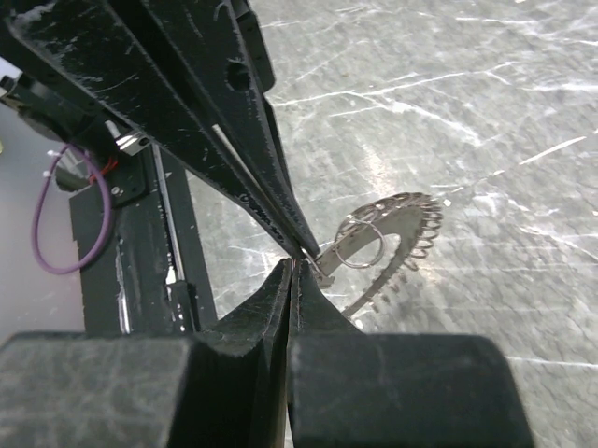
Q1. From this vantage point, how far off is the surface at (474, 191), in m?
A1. ~0.349 m

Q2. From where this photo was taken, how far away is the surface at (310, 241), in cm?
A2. ~15.4 cm

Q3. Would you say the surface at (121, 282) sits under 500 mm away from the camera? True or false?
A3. True

